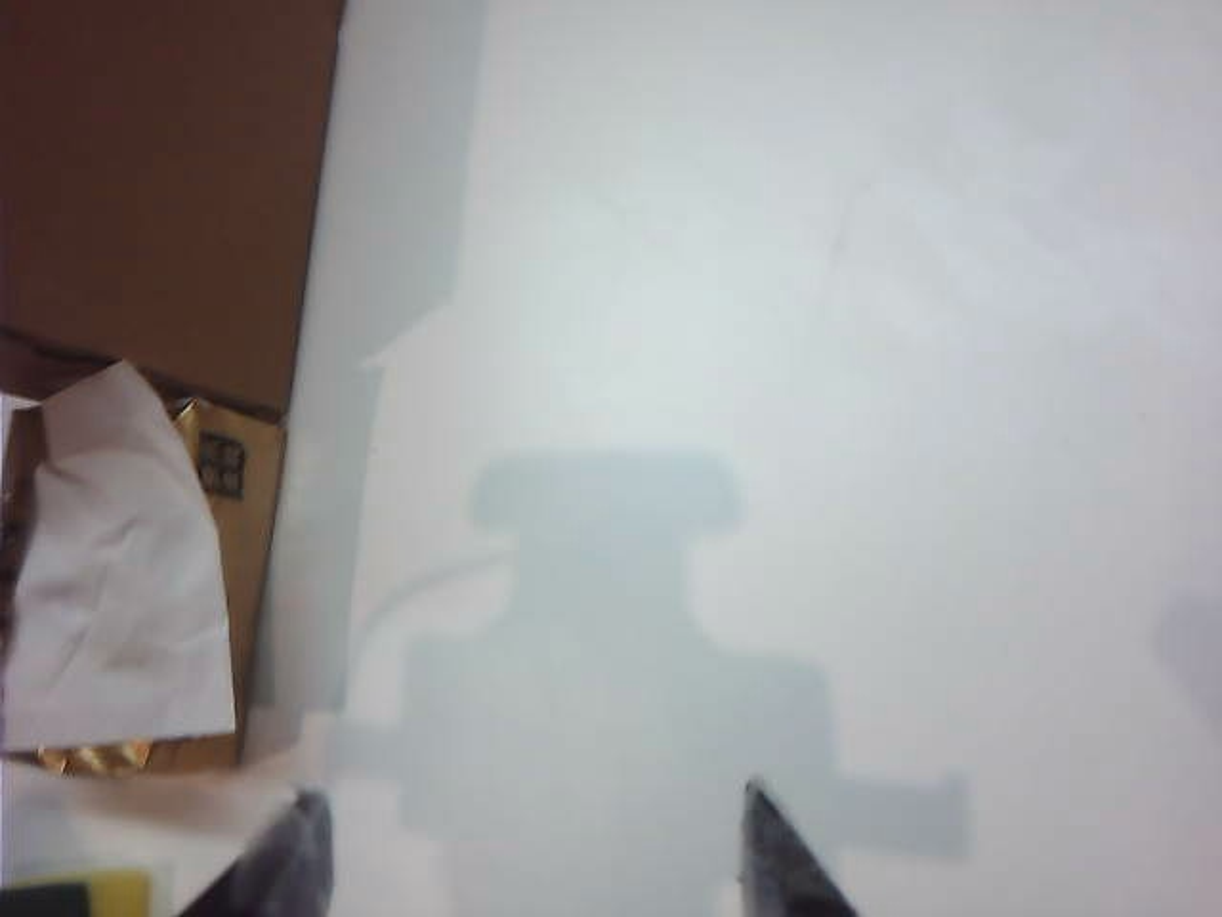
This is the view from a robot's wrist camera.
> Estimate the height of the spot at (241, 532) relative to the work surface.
0.8 in.
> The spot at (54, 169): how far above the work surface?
4.3 in.
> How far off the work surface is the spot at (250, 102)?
1.8 in.
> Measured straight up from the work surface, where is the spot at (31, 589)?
2.5 in.
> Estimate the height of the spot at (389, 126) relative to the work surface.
0.0 in.
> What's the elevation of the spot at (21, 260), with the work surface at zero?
4.4 in.
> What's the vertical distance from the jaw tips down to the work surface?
6.5 in.
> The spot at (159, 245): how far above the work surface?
2.8 in.
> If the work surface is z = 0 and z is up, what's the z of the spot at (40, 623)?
2.5 in.
